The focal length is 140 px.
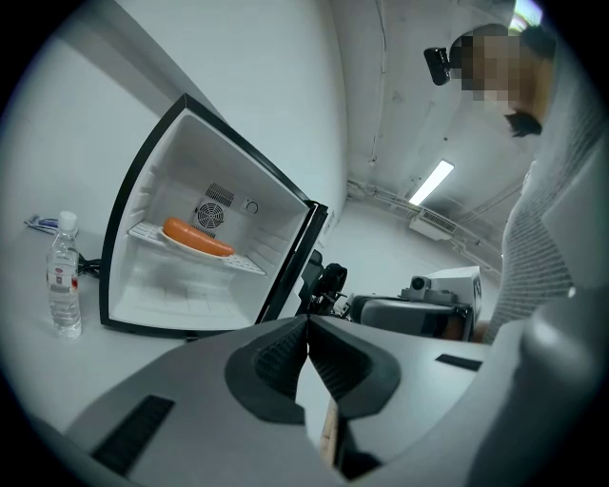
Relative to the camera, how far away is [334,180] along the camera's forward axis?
2209 mm

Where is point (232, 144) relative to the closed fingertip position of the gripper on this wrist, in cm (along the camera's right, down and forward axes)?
(-14.5, -24.4, 11.3)

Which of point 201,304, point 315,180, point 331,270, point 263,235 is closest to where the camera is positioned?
point 201,304

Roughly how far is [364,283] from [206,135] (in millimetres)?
3779

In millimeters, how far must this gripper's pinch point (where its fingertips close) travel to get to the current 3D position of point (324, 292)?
1955

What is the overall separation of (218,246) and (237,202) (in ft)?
0.736

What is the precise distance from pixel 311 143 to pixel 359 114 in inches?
40.95

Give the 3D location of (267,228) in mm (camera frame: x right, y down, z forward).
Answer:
(-129, -55, 493)

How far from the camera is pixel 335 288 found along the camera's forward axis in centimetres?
191.8

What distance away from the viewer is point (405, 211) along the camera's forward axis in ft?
10.182

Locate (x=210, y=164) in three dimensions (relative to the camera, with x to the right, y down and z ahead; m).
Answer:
(-0.263, -0.225, 0.330)

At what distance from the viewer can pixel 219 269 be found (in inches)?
19.04

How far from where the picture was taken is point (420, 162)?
1.709 meters

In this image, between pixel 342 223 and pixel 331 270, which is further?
pixel 342 223

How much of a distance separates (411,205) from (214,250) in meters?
3.721

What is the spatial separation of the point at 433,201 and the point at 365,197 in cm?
155.9

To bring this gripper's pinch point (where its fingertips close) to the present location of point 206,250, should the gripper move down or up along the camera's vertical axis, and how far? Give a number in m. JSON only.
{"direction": "up", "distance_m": 0.039}

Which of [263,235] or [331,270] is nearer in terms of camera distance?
[263,235]

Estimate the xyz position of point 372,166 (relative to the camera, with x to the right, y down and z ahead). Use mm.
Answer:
(1268, -1452, 2354)

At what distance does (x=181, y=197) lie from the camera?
331 millimetres

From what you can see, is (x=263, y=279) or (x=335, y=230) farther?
(x=335, y=230)

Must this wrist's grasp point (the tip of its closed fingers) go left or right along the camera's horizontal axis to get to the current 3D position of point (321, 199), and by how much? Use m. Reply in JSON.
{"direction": "right", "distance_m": 0.233}

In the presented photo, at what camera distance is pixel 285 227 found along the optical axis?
0.441 m

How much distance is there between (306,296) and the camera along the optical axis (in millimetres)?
1804

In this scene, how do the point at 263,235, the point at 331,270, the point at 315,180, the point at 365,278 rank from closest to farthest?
the point at 263,235
the point at 315,180
the point at 331,270
the point at 365,278

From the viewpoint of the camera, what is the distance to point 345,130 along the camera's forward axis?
1755mm

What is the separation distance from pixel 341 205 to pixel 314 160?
215.2 cm
